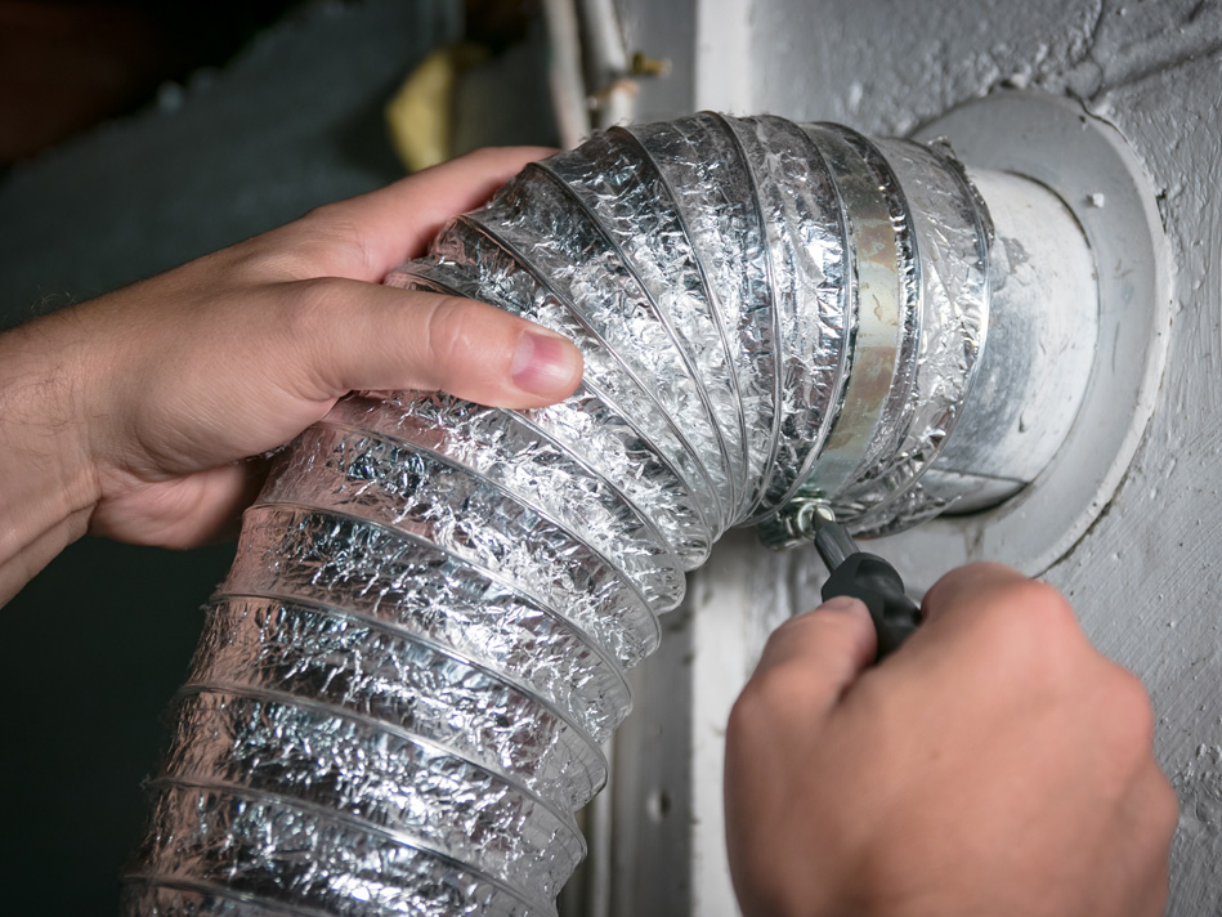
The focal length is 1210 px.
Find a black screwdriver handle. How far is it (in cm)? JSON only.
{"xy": [877, 598], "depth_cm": 31.5}
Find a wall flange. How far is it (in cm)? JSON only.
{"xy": [1122, 331], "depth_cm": 36.8}
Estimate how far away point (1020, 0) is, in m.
0.396
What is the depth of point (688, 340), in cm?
31.8
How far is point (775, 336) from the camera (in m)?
0.321
